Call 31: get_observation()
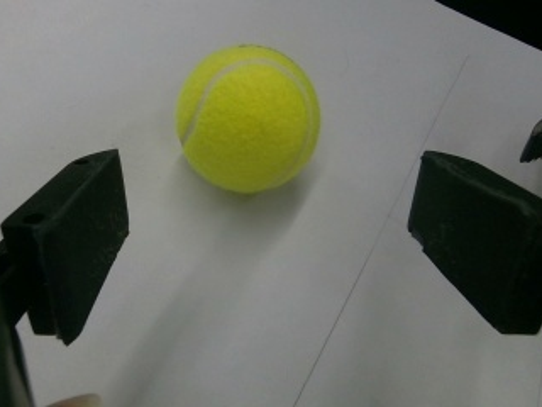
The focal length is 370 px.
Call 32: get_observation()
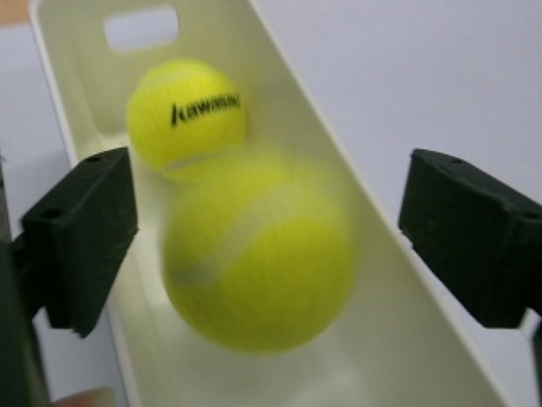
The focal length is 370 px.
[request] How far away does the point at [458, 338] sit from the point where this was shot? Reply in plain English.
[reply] 0.118 m or so.
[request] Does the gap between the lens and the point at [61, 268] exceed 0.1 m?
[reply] No.
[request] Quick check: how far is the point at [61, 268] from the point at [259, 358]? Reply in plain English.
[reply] 0.145 m or so.
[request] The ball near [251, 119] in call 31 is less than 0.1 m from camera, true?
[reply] No.
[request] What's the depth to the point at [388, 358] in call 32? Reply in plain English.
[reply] Depth: 0.154 m.
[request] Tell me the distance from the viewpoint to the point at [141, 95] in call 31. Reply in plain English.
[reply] Its depth is about 0.210 m.
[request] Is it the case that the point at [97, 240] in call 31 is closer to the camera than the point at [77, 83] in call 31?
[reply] Yes.
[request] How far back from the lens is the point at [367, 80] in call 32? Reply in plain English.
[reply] I'd say 0.294 m.
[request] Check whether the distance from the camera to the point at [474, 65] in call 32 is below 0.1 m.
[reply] No.
